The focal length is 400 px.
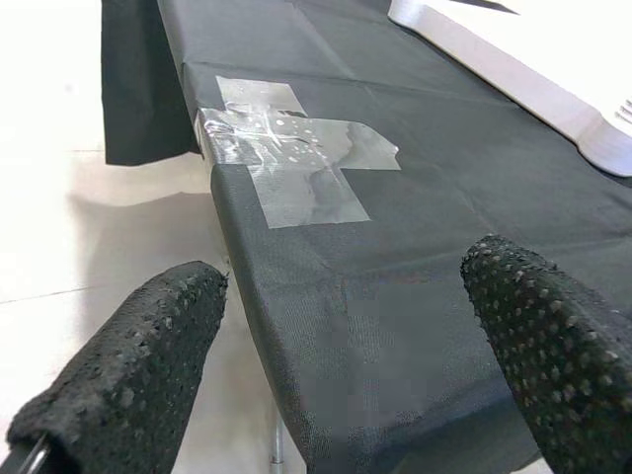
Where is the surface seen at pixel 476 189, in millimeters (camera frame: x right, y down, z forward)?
(116, -35, 301)

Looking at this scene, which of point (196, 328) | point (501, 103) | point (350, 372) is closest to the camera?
point (196, 328)

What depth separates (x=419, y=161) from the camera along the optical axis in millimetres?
307

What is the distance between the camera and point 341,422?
0.15 m

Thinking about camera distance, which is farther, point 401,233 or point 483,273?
point 401,233

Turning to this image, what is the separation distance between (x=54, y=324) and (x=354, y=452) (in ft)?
2.89

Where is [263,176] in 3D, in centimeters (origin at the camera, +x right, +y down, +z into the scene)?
(-3.4, -3.6, 23.9)

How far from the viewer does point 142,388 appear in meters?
0.06

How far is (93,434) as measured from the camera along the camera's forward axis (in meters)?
0.05

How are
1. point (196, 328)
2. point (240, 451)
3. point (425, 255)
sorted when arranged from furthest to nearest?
point (240, 451) > point (425, 255) > point (196, 328)

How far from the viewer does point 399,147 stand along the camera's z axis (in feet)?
1.03

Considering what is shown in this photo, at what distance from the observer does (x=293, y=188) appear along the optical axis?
0.787 ft

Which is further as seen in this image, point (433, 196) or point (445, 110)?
point (445, 110)

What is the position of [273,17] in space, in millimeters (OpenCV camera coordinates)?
(-55, -255, 466)

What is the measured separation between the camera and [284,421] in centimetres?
15.6

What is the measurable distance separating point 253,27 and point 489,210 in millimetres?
306

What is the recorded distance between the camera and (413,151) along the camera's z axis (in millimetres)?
315

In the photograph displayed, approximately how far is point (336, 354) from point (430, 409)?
0.143ft

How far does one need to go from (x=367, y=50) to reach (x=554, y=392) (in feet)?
1.53

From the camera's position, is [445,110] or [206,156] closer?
[206,156]

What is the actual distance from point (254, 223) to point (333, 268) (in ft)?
0.16

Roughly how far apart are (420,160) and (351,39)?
248 millimetres

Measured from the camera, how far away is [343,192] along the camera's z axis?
25.1cm
